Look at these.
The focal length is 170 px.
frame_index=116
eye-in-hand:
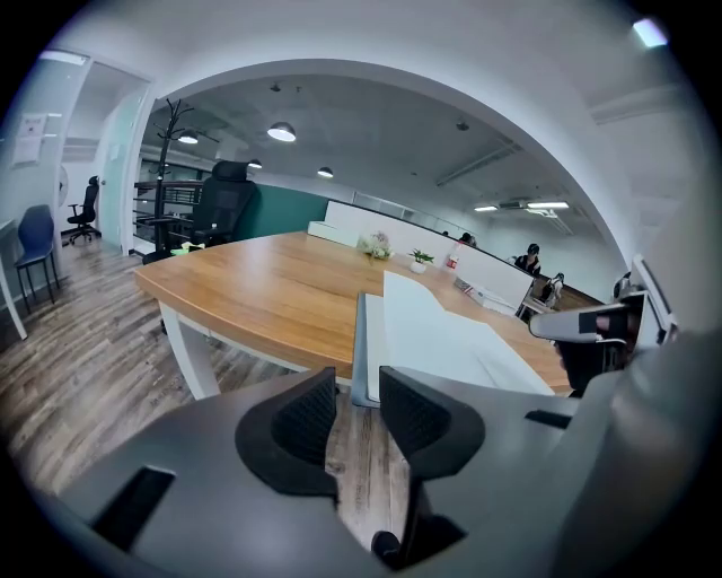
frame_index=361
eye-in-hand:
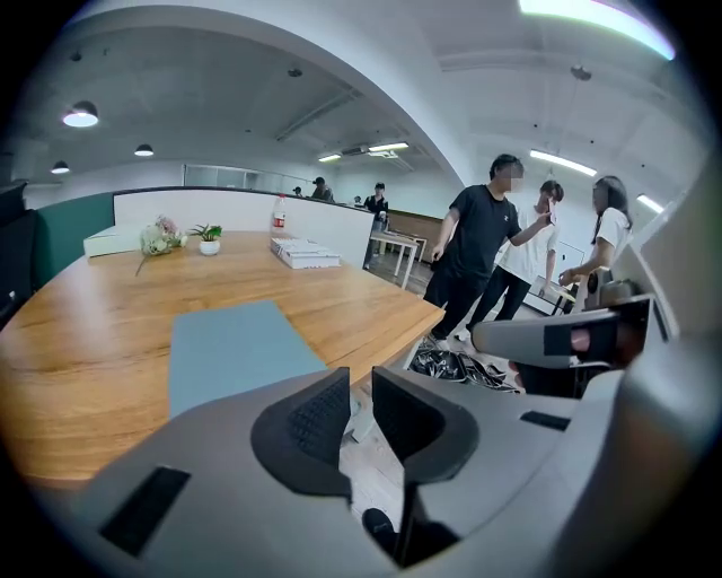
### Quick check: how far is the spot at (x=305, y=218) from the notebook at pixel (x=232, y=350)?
1.024 meters

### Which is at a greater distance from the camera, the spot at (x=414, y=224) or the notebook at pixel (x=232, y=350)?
The spot at (x=414, y=224)

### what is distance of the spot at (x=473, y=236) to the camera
0.923 meters

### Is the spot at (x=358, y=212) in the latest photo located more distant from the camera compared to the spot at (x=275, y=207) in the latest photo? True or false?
True

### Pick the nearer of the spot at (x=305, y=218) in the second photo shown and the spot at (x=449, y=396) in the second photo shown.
The spot at (x=449, y=396) in the second photo shown

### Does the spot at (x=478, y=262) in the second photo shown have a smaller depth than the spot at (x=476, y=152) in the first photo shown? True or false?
True

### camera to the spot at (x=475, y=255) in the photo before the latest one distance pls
1.036 meters

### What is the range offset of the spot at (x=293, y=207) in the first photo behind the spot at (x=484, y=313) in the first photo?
0.624 meters

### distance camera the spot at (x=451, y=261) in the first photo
1.033 meters

